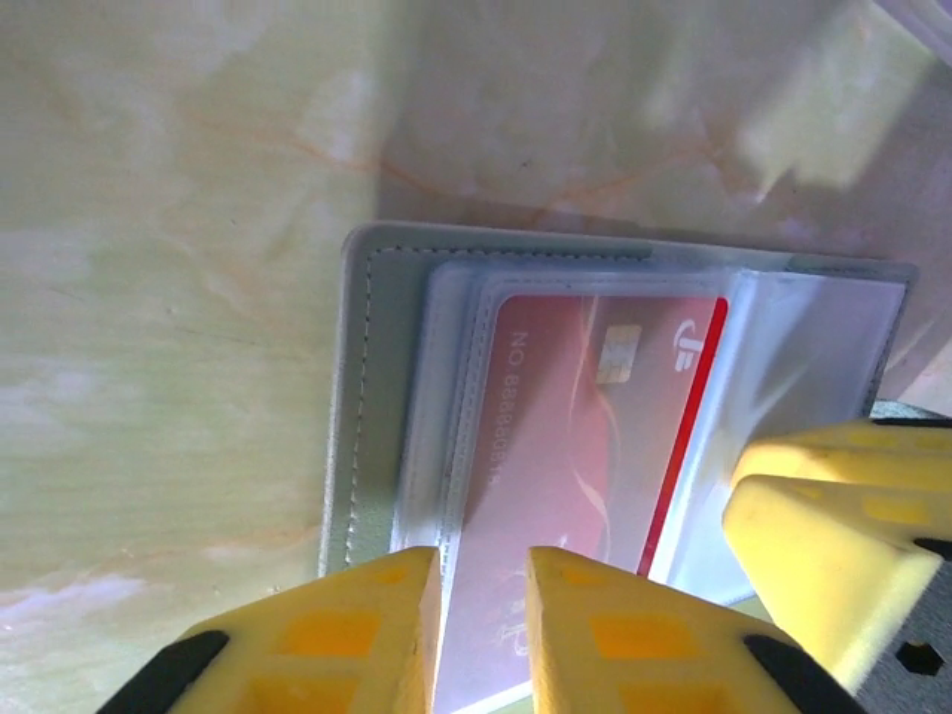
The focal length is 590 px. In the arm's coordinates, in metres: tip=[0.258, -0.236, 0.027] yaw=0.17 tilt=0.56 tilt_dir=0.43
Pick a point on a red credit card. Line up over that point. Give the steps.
Red credit card: pixel (580, 432)
Spot straight below the gripper: (461, 515)
Error right in the image: about 0.024 m
Error up in the image: about 0.011 m
Image right, in the arm's axes = (cos(yaw), sin(yaw)) = (cos(0.17), sin(0.17)) = (0.986, 0.169)
Image up, in the arm's axes = (-sin(yaw), cos(yaw)) = (-0.169, 0.986)
Move = error right * image right + error up * image up = 0.024 * (0.986, 0.169) + 0.011 * (-0.169, 0.986) = (0.022, 0.015) m
New position = tip + move = (0.258, -0.236) + (0.022, 0.015) = (0.280, -0.221) m
Distance to move = sqrt(0.022^2 + 0.015^2) = 0.027 m
Lined up before moving (within 0.02 m)? 0.027 >= 0.02, so no
